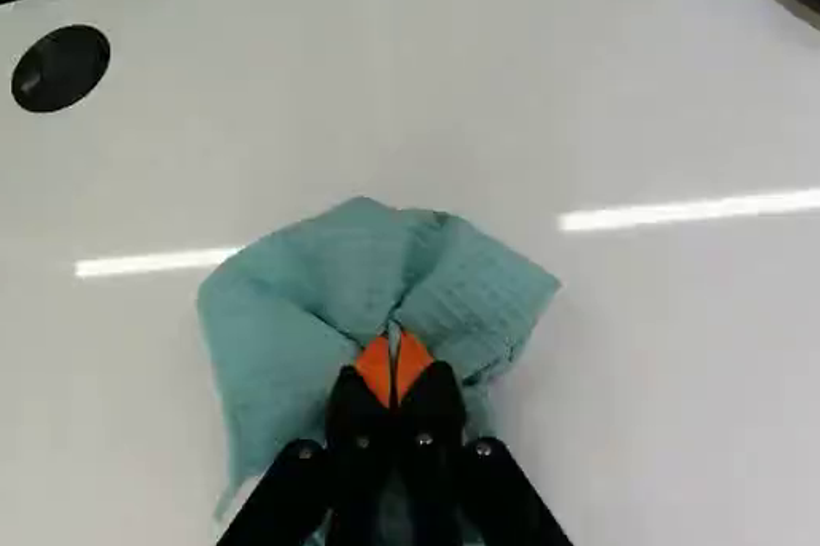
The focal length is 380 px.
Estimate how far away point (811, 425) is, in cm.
18.2
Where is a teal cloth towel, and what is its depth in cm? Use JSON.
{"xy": [288, 312], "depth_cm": 18.2}
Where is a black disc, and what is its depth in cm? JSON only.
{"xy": [62, 67], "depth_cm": 29.6}
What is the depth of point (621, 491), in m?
0.184
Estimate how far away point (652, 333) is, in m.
0.202
